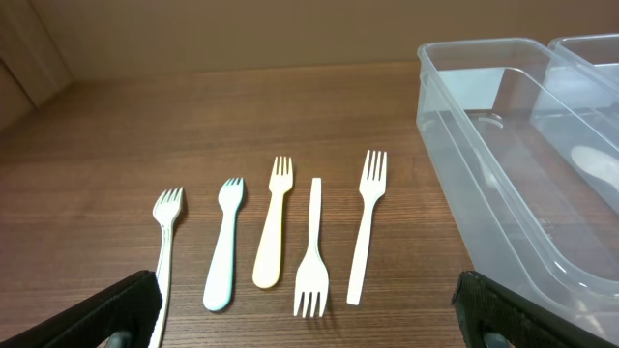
From the viewpoint of this photo, the spot at (326, 43) is 573 millimeters away.
Relative to the camera, the spot at (574, 28) sits at a depth of 530 millimeters.
Comparing the spot at (329, 159) with the spot at (465, 281), the nearer to the camera is the spot at (465, 281).
Between the spot at (401, 165) and the spot at (257, 92), the greater distance from the camera belongs to the spot at (257, 92).
The camera depth at the spot at (305, 203) is 329 millimeters.
A straight line from the spot at (574, 28) to the spot at (326, 43) would be 425 millimeters long.
